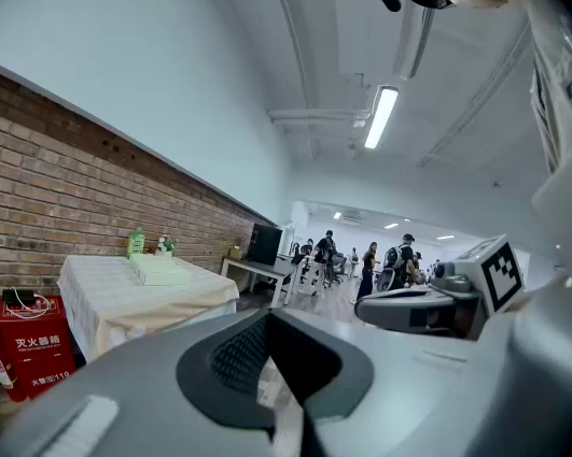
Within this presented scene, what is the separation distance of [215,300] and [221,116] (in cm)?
145.1

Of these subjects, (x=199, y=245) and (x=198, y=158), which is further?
(x=199, y=245)

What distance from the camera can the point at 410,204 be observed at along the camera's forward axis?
11.014 feet

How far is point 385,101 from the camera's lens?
1.494m

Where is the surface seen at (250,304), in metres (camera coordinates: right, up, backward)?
(-0.553, -1.221, -2.384)

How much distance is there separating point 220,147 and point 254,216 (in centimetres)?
143.2

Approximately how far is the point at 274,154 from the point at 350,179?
1.965 m

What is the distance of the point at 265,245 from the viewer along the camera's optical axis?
6.851ft

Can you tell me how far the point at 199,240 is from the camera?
1451mm

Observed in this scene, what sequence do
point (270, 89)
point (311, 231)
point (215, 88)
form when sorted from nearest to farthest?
1. point (215, 88)
2. point (270, 89)
3. point (311, 231)

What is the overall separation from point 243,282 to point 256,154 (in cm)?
208.2

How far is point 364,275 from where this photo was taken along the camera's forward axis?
331.3cm

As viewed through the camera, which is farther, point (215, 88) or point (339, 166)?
point (339, 166)

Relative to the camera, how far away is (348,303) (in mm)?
3755

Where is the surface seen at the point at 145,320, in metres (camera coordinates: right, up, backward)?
(-0.469, -0.316, -0.388)

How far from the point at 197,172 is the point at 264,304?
89.59 inches

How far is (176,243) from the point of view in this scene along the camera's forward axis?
3.374 feet

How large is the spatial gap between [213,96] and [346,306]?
4316 millimetres

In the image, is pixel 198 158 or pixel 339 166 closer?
pixel 198 158

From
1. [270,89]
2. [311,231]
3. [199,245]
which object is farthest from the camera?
[311,231]

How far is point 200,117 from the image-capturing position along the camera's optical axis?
0.984 m

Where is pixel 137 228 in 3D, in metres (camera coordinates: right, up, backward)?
(-0.925, 0.005, -0.782)

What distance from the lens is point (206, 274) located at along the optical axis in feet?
3.227
